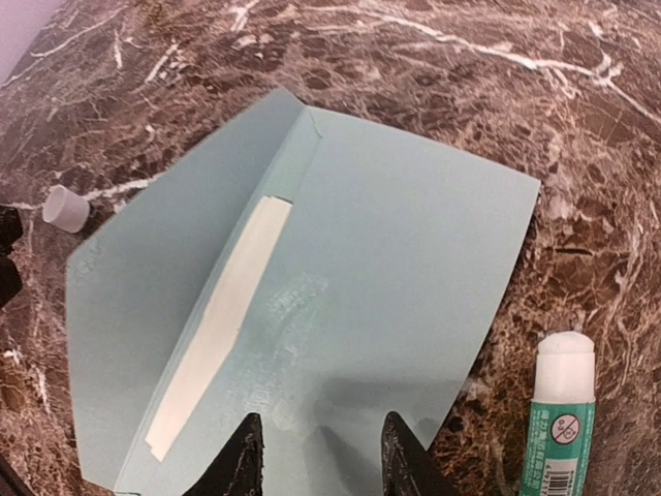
Question: What's the spacing between the jaw tips and the cream paper letter at (x=219, y=326)?
Answer: 64 millimetres

Question: Side of the green-and-white glue stick at (x=563, y=419) with respect to the end effector: left or right?
Answer: right

